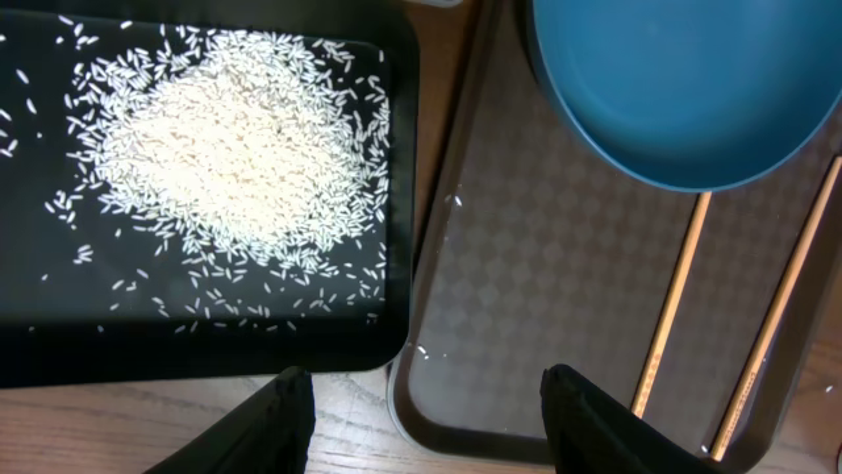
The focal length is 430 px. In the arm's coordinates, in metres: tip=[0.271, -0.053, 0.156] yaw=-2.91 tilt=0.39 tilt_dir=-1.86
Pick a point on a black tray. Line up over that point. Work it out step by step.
Black tray: pixel (62, 353)
Spot straight below the gripper: (366, 260)
Error right in the picture: about -0.161 m
Error up in the picture: about -0.046 m
Picture right, in the arm's axes = (cos(yaw), sin(yaw)) = (cos(-2.91), sin(-2.91)) = (-0.973, -0.230)
Picture up, in the arm's axes = (-sin(yaw), cos(yaw)) = (0.230, -0.973)
Move = error right * picture right + error up * picture up = -0.161 * (-0.973, -0.230) + (-0.046) * (0.230, -0.973) = (0.146, 0.082) m
Target = tip + move = (0.271, -0.053) + (0.146, 0.082) = (0.417, 0.029) m
Distance to move = sqrt(0.146^2 + 0.082^2) = 0.167 m
Lined up to begin with (within 0.02 m)? 0.167 >= 0.02, so no
